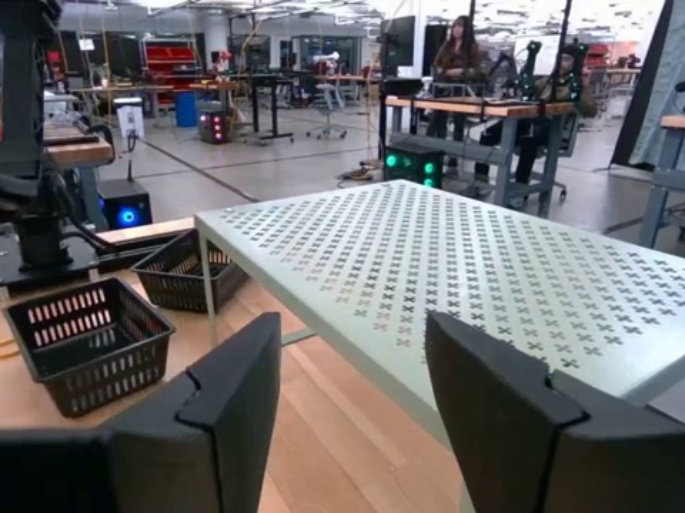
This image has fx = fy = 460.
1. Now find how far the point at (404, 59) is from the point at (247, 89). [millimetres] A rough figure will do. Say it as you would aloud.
two thousand four hundred eight millimetres
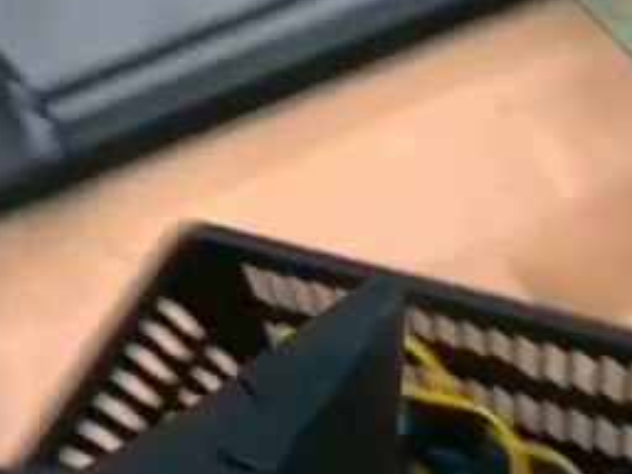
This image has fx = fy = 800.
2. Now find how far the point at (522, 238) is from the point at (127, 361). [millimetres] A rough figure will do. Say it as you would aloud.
one hundred twenty-four millimetres
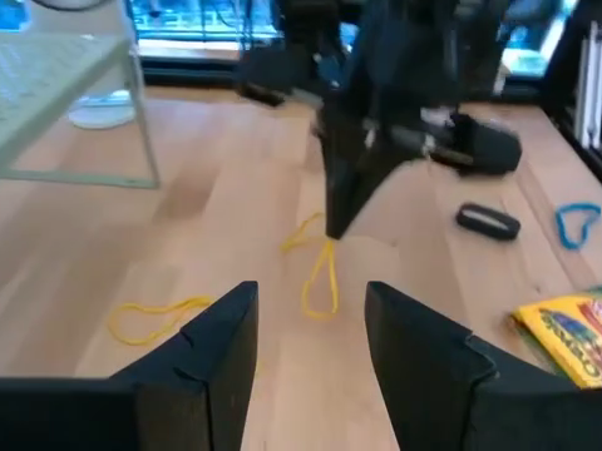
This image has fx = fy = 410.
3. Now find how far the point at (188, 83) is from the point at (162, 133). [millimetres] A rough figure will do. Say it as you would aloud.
one hundred forty-four millimetres
